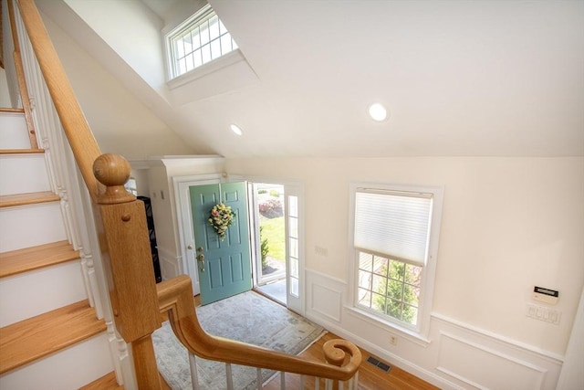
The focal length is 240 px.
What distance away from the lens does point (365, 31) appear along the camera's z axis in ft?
4.92

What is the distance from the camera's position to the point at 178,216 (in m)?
3.81

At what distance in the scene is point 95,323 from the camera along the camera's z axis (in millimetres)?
778

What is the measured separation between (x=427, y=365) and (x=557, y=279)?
1.46 meters

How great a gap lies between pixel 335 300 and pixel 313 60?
2.79 metres

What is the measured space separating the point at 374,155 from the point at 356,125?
1.50ft

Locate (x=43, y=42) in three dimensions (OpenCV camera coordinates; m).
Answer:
(-0.87, -0.53, 0.84)

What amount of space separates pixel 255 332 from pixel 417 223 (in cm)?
252

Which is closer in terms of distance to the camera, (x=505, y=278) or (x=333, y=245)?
(x=505, y=278)

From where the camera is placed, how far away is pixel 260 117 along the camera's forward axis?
9.01ft

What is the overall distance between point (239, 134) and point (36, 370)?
2.93m

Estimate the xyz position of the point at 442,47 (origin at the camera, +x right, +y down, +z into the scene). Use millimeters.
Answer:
(873, -859, 1408)

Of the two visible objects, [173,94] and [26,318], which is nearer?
[26,318]

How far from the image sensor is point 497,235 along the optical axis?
6.66 feet

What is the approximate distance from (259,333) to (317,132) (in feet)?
8.89

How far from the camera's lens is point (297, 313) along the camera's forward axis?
368 cm

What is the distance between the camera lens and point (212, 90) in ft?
8.57

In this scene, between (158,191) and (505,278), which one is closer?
(505,278)

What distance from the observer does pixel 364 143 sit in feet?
8.06

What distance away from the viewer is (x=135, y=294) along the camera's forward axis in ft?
1.65

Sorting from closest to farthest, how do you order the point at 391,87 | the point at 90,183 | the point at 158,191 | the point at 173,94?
the point at 90,183
the point at 391,87
the point at 173,94
the point at 158,191

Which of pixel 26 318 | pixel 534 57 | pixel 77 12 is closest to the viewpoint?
pixel 26 318

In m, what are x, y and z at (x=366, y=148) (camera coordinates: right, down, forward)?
(0.77, -0.48, 2.51)
